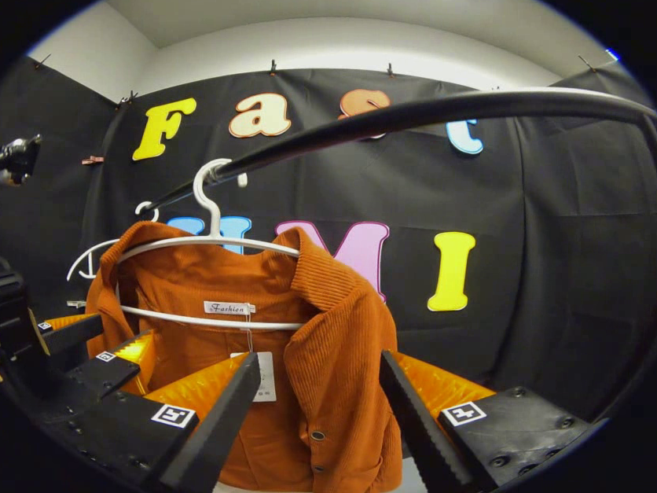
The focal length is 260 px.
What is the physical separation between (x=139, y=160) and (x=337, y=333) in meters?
1.072

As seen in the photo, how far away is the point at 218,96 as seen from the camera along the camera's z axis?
0.805 metres

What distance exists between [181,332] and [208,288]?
0.240 feet

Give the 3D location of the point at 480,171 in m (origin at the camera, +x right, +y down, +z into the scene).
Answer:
(0.594, -0.327, 0.805)

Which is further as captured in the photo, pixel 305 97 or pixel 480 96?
pixel 305 97

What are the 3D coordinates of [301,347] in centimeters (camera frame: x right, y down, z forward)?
(-2.5, 10.9, 21.9)

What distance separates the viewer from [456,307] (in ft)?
2.521

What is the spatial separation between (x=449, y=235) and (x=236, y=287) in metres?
0.733

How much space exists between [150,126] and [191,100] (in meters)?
0.223

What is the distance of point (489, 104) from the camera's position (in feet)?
0.277

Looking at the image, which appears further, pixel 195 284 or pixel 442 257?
pixel 442 257

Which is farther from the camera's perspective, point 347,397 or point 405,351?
point 405,351

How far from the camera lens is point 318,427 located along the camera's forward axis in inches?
9.15

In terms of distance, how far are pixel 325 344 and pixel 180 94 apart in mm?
1236

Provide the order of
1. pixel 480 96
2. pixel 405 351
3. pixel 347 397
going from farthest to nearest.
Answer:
1. pixel 405 351
2. pixel 347 397
3. pixel 480 96

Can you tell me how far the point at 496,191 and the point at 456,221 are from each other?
0.253 m

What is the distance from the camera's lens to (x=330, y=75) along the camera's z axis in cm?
84.3

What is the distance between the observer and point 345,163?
80.4 centimetres

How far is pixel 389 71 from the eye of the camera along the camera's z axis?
87.4cm

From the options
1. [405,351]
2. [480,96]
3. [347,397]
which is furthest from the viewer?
[405,351]

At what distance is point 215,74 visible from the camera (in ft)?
2.768

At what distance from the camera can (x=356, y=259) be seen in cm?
77.8

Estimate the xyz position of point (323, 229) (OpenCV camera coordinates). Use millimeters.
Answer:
(-16, -59, 787)
